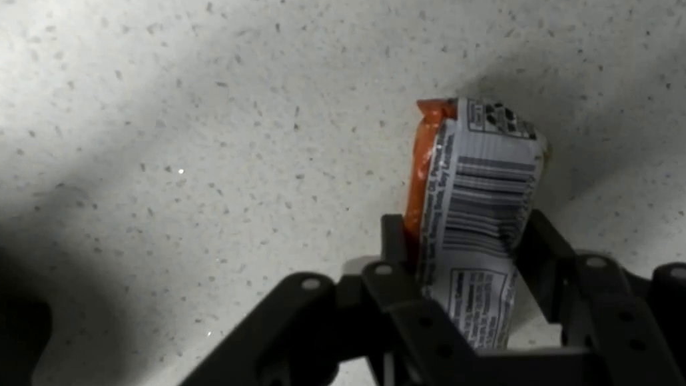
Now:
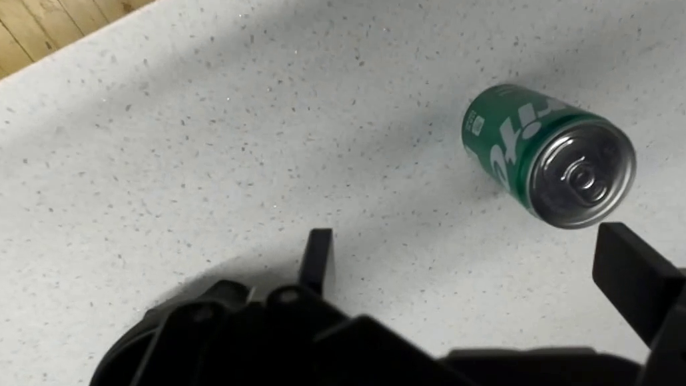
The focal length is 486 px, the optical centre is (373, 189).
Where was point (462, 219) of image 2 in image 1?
[322, 8]
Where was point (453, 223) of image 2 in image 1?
[305, 20]
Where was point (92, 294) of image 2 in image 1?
out of view
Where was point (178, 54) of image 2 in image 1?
out of view
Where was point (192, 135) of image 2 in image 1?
out of view
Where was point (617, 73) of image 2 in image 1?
out of view
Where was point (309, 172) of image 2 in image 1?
out of view
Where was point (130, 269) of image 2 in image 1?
out of view
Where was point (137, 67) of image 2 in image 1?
out of view
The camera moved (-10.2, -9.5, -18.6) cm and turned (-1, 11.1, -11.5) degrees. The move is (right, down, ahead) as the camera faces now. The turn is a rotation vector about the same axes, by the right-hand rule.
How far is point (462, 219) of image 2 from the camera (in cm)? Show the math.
Match in image 1: (322, 8)
Lens distortion: small
Without the rotation = (322, 8) rotated by (1, -11.1, 11.5) degrees = (264, -24)
Parallax in y = -24 - 219 = -243 px
Pixels from centre = -24 - 189 = -213 px
Depth = (focal length · move down - pixels from centre · move ahead) / parallax = (486 · (-9.5) - (-213) · (-18.6)) / (-243) = (-4617 - 3961.8) / (-243) = -8578.8 / (-243) = 35.3 cm
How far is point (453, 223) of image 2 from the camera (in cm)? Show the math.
Match in image 1: (305, 20)
Lens distortion: small
Without the rotation = (305, 20) rotated by (1, -11.1, 11.5) degrees = (243, -17)
Parallax in y = -17 - 223 = -240 px
Pixels from centre = -17 - 189 = -206 px
Depth = (focal length · move down - pixels from centre · move ahead) / parallax = (486 · (-9.5) - (-206) · (-18.6)) / (-240) = (-4617 - 3831.6) / (-240) = -8448.6 / (-240) = 35.2 cm
